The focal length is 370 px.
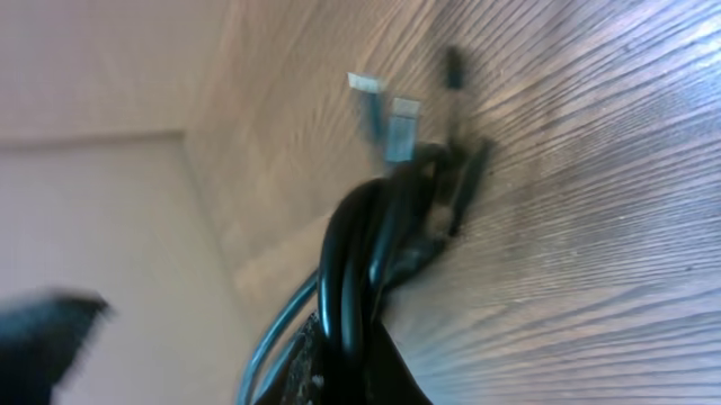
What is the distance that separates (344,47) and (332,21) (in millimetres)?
33

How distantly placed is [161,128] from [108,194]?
0.190m

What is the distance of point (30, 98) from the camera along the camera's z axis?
61.3cm

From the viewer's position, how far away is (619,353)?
0.261 meters

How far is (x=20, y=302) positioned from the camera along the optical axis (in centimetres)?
68.9

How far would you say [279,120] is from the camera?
0.548m

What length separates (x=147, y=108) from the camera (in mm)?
766

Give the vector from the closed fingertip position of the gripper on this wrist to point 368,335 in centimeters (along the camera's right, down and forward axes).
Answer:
(0.3, -0.6, -1.6)

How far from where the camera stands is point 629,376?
261 mm

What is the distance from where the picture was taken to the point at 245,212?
740mm

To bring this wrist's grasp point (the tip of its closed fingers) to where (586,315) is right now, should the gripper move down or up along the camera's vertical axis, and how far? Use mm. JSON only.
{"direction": "down", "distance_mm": 52}

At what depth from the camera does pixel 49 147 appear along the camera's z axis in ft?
2.526

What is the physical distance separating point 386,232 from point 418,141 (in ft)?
0.905

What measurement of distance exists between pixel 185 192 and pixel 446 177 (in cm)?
78.1

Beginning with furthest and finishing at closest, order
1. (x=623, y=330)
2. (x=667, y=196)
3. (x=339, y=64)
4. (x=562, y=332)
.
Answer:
(x=339, y=64) → (x=562, y=332) → (x=623, y=330) → (x=667, y=196)

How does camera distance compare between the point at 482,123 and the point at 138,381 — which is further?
the point at 138,381

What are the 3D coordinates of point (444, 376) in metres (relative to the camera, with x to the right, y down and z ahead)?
(0.098, 0.198, 0.409)

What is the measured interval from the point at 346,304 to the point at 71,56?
0.699 metres

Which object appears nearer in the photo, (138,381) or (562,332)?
(562,332)

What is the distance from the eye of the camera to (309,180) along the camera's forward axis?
1.721 feet

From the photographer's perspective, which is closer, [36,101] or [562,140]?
[562,140]

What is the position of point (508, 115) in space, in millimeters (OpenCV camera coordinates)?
(117, -66, 281)

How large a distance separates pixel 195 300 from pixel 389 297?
597 mm

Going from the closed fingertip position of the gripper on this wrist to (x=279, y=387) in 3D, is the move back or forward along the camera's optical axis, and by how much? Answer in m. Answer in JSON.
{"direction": "back", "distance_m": 0.034}

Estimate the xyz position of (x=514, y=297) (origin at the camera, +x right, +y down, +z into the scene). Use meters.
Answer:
(0.136, 0.084, 0.316)

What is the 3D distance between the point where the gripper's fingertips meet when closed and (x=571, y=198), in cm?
23.0

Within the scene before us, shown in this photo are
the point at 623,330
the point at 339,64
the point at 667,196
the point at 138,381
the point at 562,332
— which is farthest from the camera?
the point at 138,381
